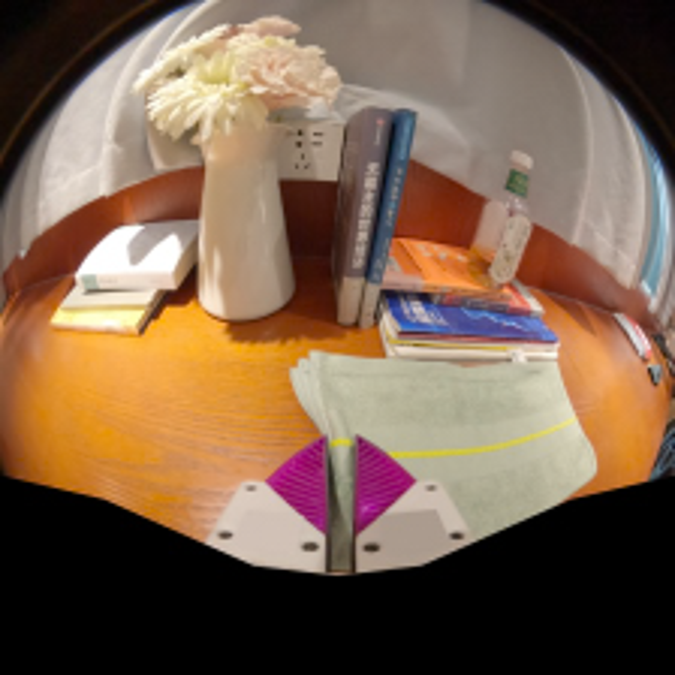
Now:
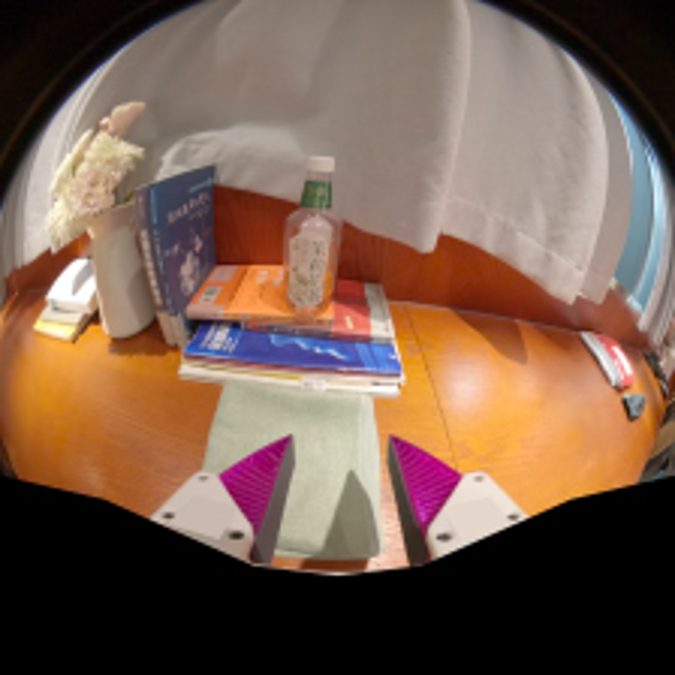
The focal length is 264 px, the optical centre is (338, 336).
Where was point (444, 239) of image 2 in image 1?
[544, 232]
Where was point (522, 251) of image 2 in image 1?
[599, 247]
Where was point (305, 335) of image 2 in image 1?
[490, 309]
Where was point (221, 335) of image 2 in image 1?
[418, 309]
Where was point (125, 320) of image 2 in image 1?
[261, 293]
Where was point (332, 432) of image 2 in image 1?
[546, 391]
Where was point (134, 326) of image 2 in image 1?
[273, 302]
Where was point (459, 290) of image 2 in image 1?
[548, 275]
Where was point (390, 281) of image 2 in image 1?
hidden
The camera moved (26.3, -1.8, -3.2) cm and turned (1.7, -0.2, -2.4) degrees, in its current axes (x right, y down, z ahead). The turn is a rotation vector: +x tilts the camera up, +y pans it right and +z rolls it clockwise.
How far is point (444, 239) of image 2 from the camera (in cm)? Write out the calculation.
Match in image 1: (544, 232)
Lens distortion: too large to triangulate
Depth ~ 43.2 cm
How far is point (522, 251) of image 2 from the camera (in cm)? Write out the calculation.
Match in image 1: (599, 247)
Lens distortion: too large to triangulate
Depth ~ 33.2 cm
